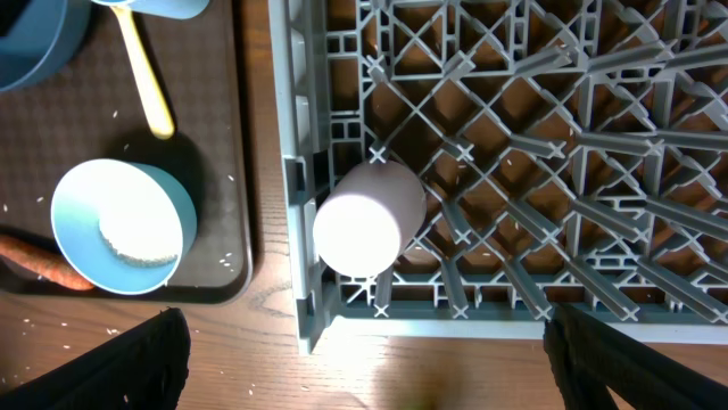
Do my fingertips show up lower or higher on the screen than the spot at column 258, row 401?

higher

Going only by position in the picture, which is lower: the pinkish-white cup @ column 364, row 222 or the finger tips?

the finger tips

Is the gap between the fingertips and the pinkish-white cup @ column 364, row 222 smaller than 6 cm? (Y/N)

N

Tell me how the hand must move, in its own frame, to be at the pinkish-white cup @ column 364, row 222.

right 0.2 cm / down 3.3 cm / forward 12.9 cm

